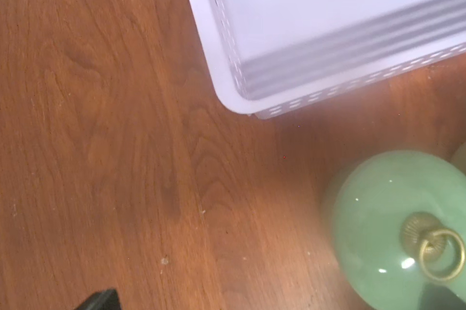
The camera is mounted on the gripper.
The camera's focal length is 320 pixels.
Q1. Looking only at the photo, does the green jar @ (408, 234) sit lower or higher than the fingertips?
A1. Higher

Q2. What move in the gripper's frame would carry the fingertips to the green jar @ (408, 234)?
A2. 2.5 in to the right, then 1.1 in down, then 2.0 in forward

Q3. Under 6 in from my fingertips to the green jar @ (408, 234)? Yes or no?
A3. Yes

